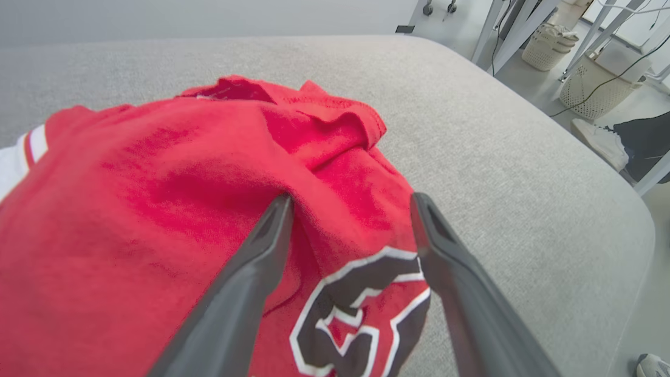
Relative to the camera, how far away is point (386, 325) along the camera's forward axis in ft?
0.374

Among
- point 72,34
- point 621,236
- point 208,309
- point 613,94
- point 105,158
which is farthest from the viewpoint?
point 613,94

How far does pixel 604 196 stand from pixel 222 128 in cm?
44.3

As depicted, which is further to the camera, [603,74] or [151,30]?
[603,74]

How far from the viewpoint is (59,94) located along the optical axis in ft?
0.661

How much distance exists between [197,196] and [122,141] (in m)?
0.032

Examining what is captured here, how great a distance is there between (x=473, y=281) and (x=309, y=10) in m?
0.667

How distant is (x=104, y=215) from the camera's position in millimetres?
90

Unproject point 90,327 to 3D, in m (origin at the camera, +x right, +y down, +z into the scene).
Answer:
(-0.069, 0.039, 0.083)

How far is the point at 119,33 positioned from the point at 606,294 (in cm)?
71.2

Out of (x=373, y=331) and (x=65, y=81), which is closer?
(x=373, y=331)

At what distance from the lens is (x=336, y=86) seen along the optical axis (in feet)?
1.048

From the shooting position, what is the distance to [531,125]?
427 mm

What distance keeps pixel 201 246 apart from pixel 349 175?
7.6 centimetres

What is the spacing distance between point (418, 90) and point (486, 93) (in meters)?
0.161

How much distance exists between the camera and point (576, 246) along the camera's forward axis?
0.925 ft

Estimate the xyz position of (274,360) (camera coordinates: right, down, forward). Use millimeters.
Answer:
(-20, 59, 102)

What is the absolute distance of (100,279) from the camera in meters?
0.087

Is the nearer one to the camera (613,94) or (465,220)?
(465,220)

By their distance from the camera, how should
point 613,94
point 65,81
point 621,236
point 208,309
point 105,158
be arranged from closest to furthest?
point 208,309, point 105,158, point 65,81, point 621,236, point 613,94

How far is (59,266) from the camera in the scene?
8.4 centimetres

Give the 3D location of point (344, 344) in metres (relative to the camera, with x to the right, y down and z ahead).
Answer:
(0.003, 0.058, 0.110)

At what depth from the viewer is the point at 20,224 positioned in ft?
0.287
